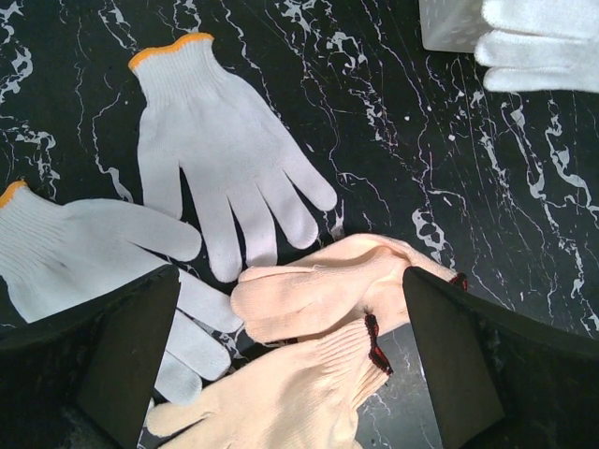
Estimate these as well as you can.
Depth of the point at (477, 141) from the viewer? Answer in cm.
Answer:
About 36.3 centimetres.
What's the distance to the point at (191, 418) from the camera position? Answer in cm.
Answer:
About 28.5 centimetres.
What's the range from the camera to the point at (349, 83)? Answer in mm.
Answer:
About 353 millimetres.
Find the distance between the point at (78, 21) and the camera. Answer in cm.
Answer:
About 32.5 centimetres.
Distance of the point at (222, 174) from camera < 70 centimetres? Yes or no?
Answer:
Yes.
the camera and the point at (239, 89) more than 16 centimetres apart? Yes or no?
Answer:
Yes.
